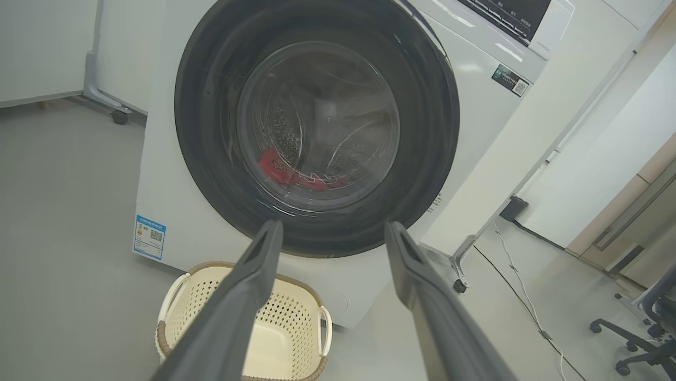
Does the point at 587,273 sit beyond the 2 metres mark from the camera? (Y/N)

Y.

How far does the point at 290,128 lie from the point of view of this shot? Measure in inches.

Around 21.2 inches.

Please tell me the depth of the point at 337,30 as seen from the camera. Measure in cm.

Around 38.4 centimetres.

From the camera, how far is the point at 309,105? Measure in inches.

Around 19.9 inches.

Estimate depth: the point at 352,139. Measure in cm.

Around 52.6 centimetres.

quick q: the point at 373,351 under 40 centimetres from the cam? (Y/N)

N.

